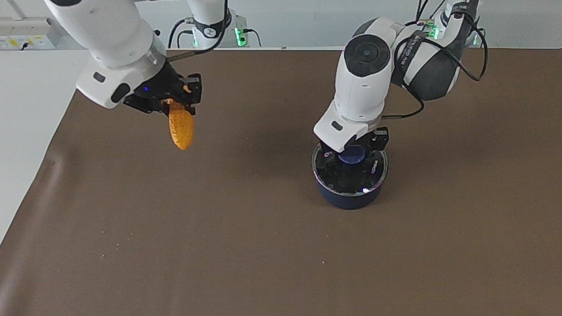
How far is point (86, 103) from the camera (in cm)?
110.1
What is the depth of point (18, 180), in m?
0.960
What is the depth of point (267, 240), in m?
0.888
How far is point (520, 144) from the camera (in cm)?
104.6
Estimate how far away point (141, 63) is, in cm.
56.4
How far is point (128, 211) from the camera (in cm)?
92.0
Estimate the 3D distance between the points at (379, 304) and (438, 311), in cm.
11.8
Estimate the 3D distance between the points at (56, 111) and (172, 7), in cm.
92.1
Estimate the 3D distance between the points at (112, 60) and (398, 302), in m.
0.682
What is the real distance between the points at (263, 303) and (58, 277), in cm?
43.4
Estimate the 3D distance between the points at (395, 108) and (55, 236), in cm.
86.8
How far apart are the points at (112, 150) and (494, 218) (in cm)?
95.1
